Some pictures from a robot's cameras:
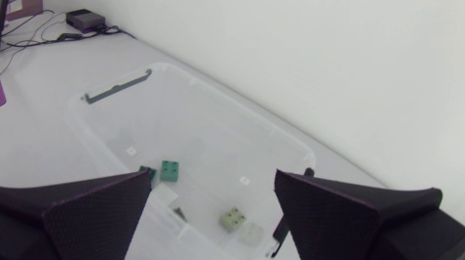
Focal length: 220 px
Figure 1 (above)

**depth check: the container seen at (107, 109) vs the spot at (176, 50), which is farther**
Measured from the camera, the farther of the container seen at (107, 109) and the spot at (176, 50) is the spot at (176, 50).

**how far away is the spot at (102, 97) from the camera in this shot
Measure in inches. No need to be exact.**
The distance between the lens and the spot at (102, 97) is 11 inches.

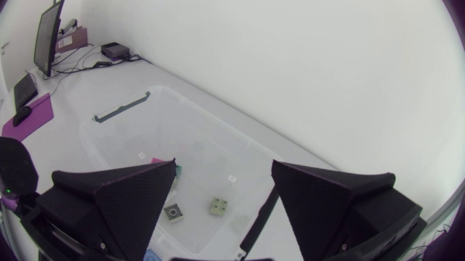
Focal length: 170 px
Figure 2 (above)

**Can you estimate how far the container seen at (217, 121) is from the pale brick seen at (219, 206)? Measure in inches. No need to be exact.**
Taking depth into account, the pale brick seen at (219, 206) and the container seen at (217, 121) are 7 inches apart.

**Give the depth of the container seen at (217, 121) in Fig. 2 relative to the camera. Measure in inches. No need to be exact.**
The distance from the camera to the container seen at (217, 121) in Fig. 2 comes out to 11 inches.

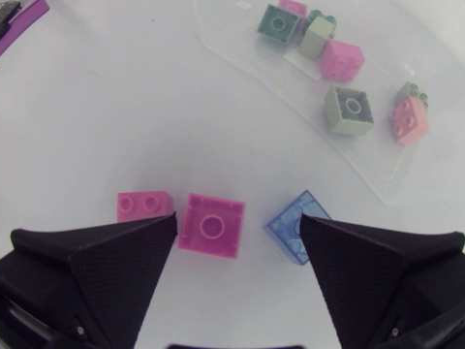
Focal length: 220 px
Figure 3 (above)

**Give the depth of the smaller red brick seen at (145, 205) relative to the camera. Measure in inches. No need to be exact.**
The photo places the smaller red brick seen at (145, 205) at a depth of 5 inches.

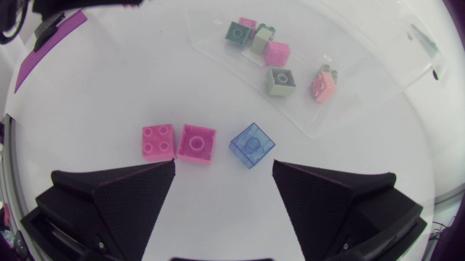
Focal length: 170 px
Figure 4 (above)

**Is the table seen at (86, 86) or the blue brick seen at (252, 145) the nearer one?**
Between the table seen at (86, 86) and the blue brick seen at (252, 145), the one more in the foreground is the blue brick.

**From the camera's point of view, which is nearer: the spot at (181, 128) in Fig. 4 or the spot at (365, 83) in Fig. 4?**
Comparing the spot at (181, 128) in Fig. 4 and the spot at (365, 83) in Fig. 4, the smaller distance from the camera belongs to the spot at (181, 128) in Fig. 4.

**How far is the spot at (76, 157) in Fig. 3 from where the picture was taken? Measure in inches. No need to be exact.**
The distance from the camera to the spot at (76, 157) in Fig. 3 is 6 inches.

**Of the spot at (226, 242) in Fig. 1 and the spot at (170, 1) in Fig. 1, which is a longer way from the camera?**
Between the spot at (170, 1) in Fig. 1 and the spot at (226, 242) in Fig. 1, the one that lies farther from the camera is the spot at (170, 1) in Fig. 1.

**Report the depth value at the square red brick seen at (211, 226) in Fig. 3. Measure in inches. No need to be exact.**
The camera is separated from the square red brick seen at (211, 226) in Fig. 3 by 5 inches.

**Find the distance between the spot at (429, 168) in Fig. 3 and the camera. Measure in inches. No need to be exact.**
The z-distance from the camera to the spot at (429, 168) in Fig. 3 is 6 inches.

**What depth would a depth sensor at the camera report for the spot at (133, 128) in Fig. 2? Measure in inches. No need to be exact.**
The spot at (133, 128) in Fig. 2 appears at a camera distance of 12 inches.

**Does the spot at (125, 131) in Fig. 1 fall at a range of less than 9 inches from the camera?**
no

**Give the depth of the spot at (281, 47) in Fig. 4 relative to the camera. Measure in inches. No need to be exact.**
The spot at (281, 47) in Fig. 4 sits 8 inches from the camera.

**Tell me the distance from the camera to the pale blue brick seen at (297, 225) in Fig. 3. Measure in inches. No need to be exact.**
The camera is separated from the pale blue brick seen at (297, 225) in Fig. 3 by 5 inches.

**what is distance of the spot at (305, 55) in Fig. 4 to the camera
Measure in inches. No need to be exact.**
From the look of it, the spot at (305, 55) in Fig. 4 is 10 inches from the camera.

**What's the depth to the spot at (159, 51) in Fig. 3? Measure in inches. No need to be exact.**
The estimated depth of the spot at (159, 51) in Fig. 3 from the camera is 7 inches.

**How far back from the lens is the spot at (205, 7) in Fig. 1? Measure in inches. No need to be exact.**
The spot at (205, 7) in Fig. 1 lies at roughly 23 inches from the camera.

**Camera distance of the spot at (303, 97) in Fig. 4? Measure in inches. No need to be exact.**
The distance from the camera to the spot at (303, 97) in Fig. 4 comes out to 8 inches.

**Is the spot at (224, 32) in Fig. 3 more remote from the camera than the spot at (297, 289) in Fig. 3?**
yes

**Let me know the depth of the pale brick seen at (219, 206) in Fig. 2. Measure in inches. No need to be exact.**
The distance from the camera to the pale brick seen at (219, 206) in Fig. 2 comes out to 12 inches.

